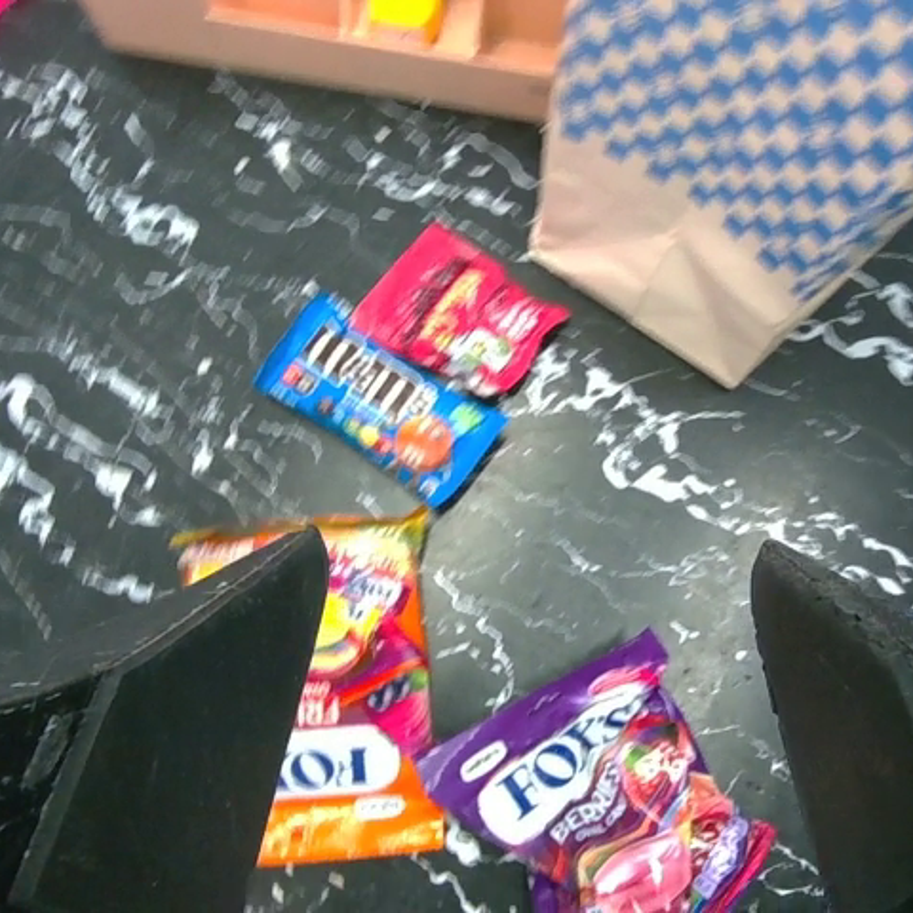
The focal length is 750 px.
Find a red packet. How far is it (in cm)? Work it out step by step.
Location: (446, 309)
Opposite edges: (390, 270), (529, 368)
Size in pixels = sqrt((529 - 390)^2 + (368 - 270)^2) = 170 px
Real size: about 10.3 cm
Distance from the camera = focal length * real size / size in pixels = 750 * 10.3 / 170 = 45.4 cm
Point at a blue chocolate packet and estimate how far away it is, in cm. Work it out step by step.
Location: (425, 432)
Opposite edges: (285, 335), (476, 465)
Size in pixels = sqrt((476 - 285)^2 + (465 - 335)^2) = 231 px
Real size: about 13.2 cm
Distance from the camera = focal length * real size / size in pixels = 750 * 13.2 / 231 = 42.9 cm
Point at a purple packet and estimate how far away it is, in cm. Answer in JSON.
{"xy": [584, 778], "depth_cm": 34.2}
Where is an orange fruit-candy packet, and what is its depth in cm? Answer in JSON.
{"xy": [352, 799], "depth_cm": 36.5}
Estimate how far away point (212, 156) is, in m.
0.466
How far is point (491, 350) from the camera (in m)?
0.437
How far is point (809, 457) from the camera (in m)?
0.448
